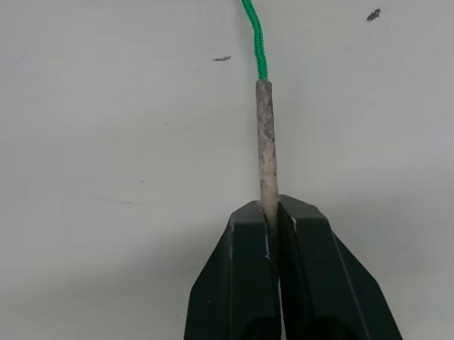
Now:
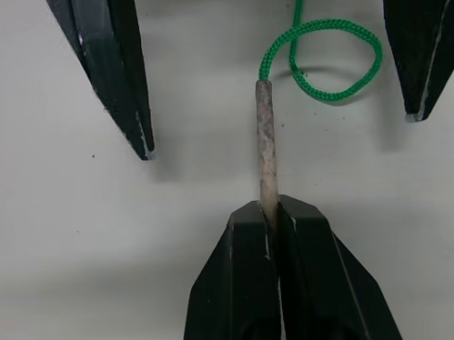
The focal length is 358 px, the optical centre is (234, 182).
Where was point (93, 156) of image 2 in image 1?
out of view
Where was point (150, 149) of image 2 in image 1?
moved
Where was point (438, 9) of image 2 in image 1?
out of view
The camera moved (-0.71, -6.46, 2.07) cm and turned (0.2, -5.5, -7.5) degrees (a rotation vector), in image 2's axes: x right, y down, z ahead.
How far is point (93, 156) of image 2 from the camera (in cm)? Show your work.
Match in image 1: out of view, so can't triangulate
Depth ≈ 10.9 cm
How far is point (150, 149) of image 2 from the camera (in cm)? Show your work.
Match in image 1: it moved, so can't triangulate
Depth ≈ 8.9 cm
